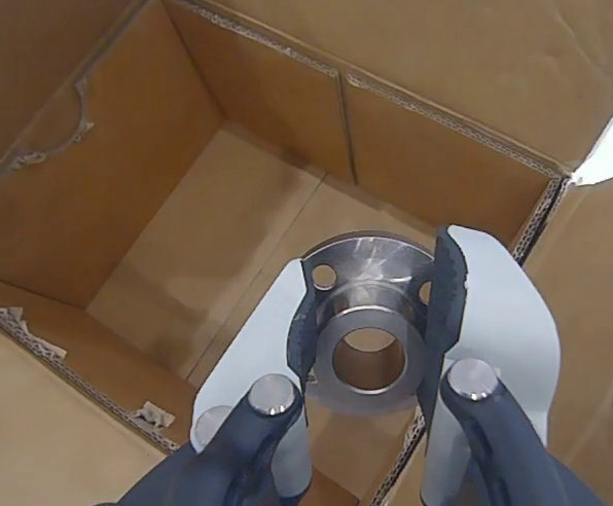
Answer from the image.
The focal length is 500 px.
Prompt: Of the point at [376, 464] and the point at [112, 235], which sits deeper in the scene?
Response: The point at [112, 235]

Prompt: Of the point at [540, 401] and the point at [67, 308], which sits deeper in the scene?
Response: The point at [67, 308]

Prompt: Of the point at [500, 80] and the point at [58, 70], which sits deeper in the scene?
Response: The point at [58, 70]

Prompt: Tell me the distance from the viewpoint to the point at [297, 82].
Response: Approximately 0.347 m

